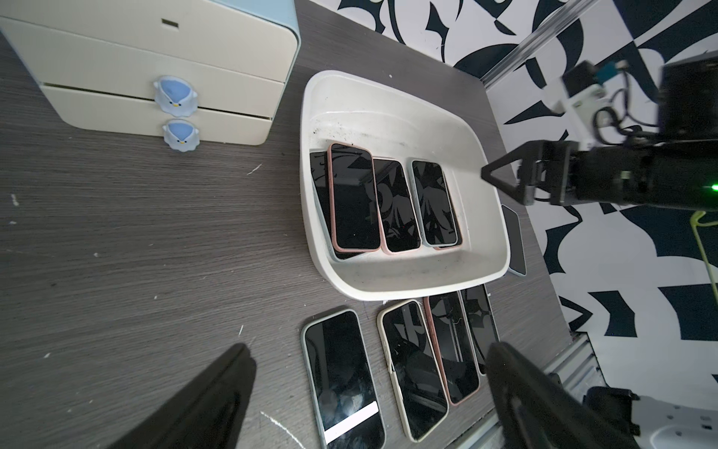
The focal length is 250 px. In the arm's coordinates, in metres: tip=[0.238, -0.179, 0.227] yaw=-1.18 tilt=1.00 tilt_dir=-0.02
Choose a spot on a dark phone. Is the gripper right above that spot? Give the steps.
Dark phone: at (402, 237)
Spot straight below the gripper: (258, 343)
Error right in the image ≈ 0.186 m
Error up in the image ≈ 0.137 m
Image right, in the arm's axes = (cos(yaw), sin(yaw)) = (cos(-1.18), sin(-1.18)) = (0.381, -0.925)
Image up, in the arm's axes = (-sin(yaw), cos(yaw)) = (0.925, 0.381)
Move = error right * image right + error up * image up = 0.186 * (0.381, -0.925) + 0.137 * (0.925, 0.381) = (0.198, -0.120) m
Target = tip + move = (0.238, -0.179) + (0.198, -0.120) = (0.436, -0.299) m
Distance to move = sqrt(0.198^2 + (-0.120)^2) = 0.232 m
Lined up (within 0.02 m)? 0.232 >= 0.02, so no
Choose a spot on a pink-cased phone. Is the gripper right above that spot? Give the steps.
Pink-cased phone: at (333, 212)
Spot straight below the gripper: (258, 343)
Error right in the image ≈ 0.066 m
Error up in the image ≈ 0.147 m
Image right, in the arm's axes = (cos(yaw), sin(yaw)) = (cos(-1.18), sin(-1.18)) = (0.381, -0.925)
Image up, in the arm's axes = (-sin(yaw), cos(yaw)) = (0.925, 0.381)
Move = error right * image right + error up * image up = 0.066 * (0.381, -0.925) + 0.147 * (0.925, 0.381) = (0.161, -0.005) m
Target = tip + move = (0.238, -0.179) + (0.161, -0.005) = (0.399, -0.184) m
Distance to move = sqrt(0.161^2 + (-0.005)^2) = 0.161 m
Lined up (within 0.02 m)? 0.161 >= 0.02, so no
